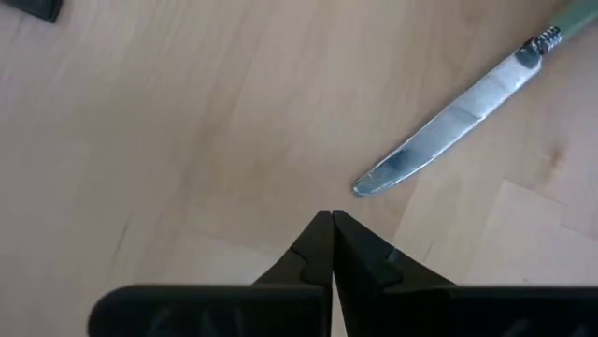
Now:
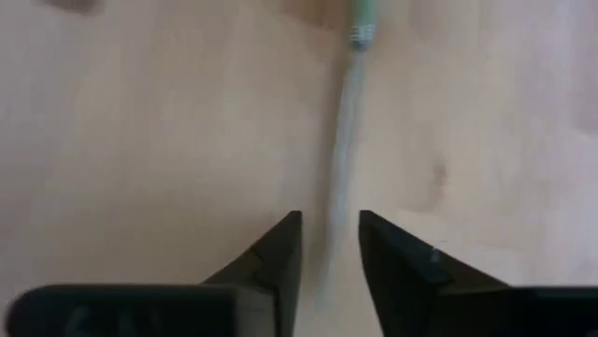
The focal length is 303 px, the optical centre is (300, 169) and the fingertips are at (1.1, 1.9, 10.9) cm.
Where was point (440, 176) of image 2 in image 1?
[554, 158]
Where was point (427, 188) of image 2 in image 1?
[536, 168]
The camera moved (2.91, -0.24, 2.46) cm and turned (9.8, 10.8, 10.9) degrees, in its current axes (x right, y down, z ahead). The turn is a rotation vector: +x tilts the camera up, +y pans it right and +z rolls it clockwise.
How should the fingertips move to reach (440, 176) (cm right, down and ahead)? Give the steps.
Match in image 1: (554, 158)
Lens distortion: small, but the parallax is too slight for a reliable depth
Depth ≈ 15.9 cm
Right of the camera = (x - centre x) × depth / focal length = (440 - 300) × 15.9 / 303 = 7.3 cm
Down from the camera = (y - centre y) × depth / focal length = (176 - 169) × 15.9 / 303 = 0.4 cm
Offset = (right, down, depth) - fingertips = (7.3, 0.4, 15.9) - (1.1, 1.9, 10.9) = (6.2, -1.5, 5.0) cm
Between the fingers? no
